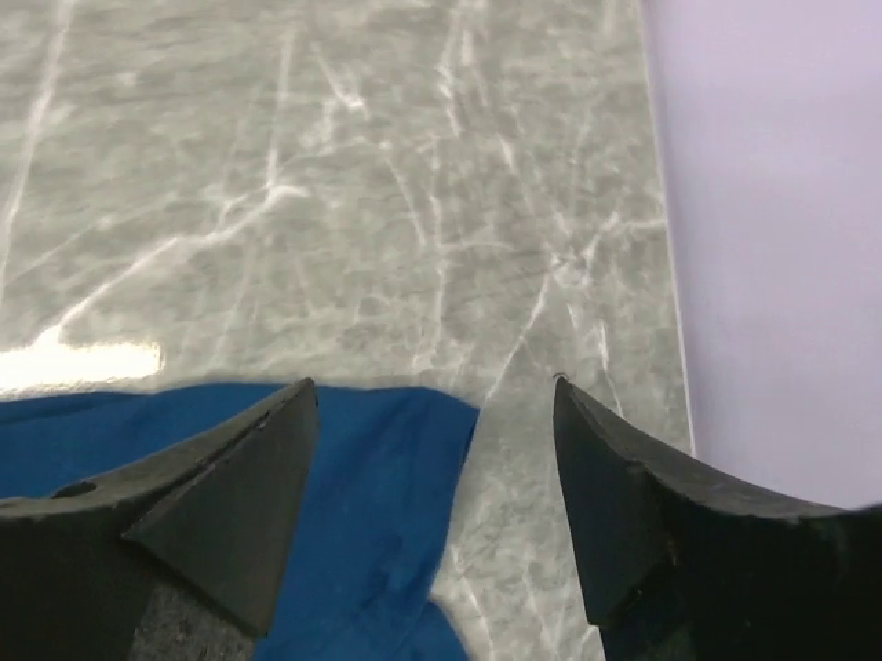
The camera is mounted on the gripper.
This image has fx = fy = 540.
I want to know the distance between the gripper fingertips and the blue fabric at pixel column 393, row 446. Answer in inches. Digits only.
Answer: 6.2
